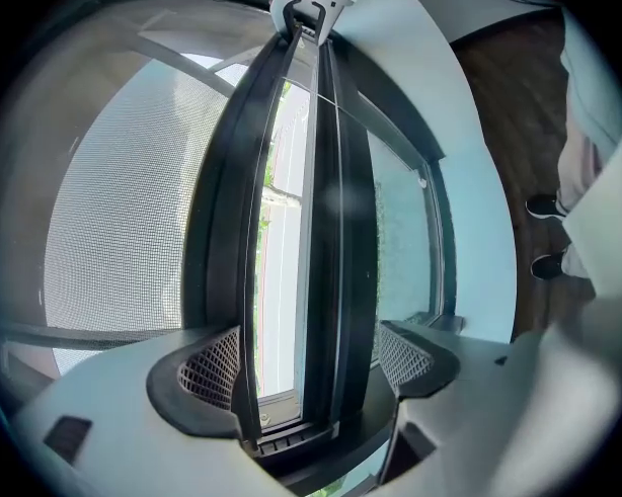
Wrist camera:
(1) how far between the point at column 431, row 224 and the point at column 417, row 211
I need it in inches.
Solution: The distance separating the point at column 431, row 224 and the point at column 417, row 211 is roughly 5.0 inches.
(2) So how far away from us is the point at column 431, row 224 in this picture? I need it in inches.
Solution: Measured from the camera, the point at column 431, row 224 is 26.9 inches away.
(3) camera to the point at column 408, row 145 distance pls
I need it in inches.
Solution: The distance between the lens and the point at column 408, row 145 is 24.1 inches.
